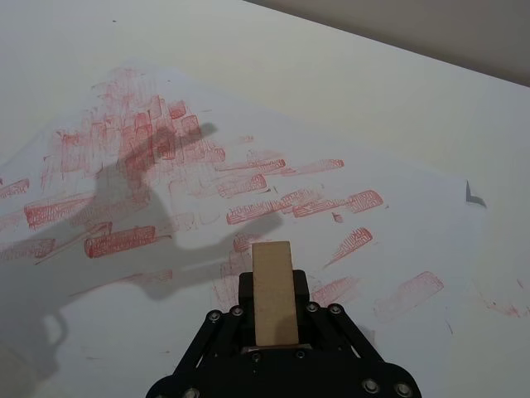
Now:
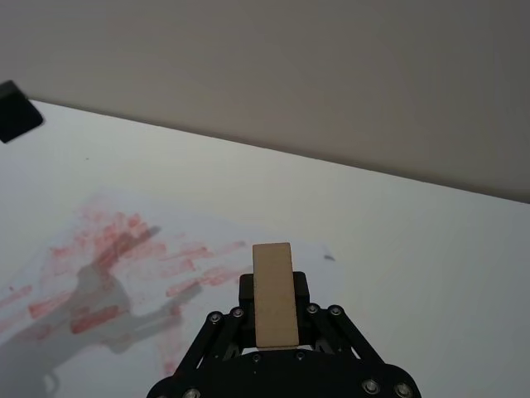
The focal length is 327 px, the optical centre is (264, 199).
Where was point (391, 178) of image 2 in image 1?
out of view
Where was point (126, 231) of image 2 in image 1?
[167, 124]
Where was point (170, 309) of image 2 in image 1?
[233, 243]
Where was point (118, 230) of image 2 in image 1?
[156, 121]
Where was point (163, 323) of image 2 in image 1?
[223, 262]
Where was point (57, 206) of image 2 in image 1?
[68, 78]
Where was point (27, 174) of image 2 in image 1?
[26, 29]
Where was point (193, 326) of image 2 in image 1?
hidden
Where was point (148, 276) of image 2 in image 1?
[200, 191]
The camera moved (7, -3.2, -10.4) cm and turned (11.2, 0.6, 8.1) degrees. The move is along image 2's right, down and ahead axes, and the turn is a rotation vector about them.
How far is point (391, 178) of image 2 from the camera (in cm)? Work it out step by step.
In image 1: out of view, so can't triangulate
Estimated depth: about 36.2 cm
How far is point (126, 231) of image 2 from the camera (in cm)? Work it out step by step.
In image 1: (167, 124)
Lens distortion: small
Corrected for the turn = (167, 124) rotated by (-11.2, -0.6, -8.1) degrees = (160, 203)
Shift in x = 160 - 126 = 34 px
Pixels from centre = 160 - 264 = -104 px
Depth = (focal length * move right - pixels from centre * move ahead) / shift = (327 * 7 - (-104) * (-10.4)) / 34 = (2289 - 1081.6) / 34 = 1207.4 / 34 = 35.5 cm
